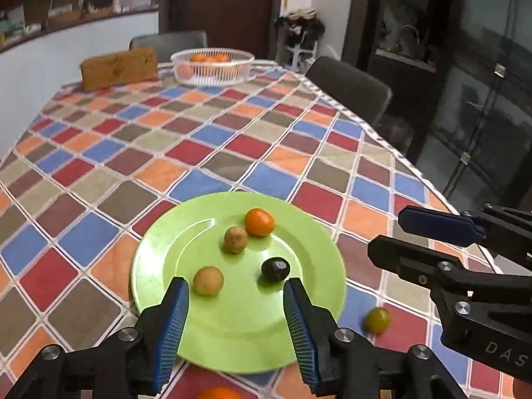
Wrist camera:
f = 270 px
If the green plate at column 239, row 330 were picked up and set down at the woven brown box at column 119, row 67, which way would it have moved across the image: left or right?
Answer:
left
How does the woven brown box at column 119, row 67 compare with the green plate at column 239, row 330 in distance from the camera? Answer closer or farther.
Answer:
farther
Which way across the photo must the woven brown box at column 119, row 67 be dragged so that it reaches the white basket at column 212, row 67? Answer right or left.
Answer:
right
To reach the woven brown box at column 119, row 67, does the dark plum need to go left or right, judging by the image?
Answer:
left
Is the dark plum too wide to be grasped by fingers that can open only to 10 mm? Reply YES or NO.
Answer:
YES
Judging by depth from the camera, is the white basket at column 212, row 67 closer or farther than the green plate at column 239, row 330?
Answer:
farther
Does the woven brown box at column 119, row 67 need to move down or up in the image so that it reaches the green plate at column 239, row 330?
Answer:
down
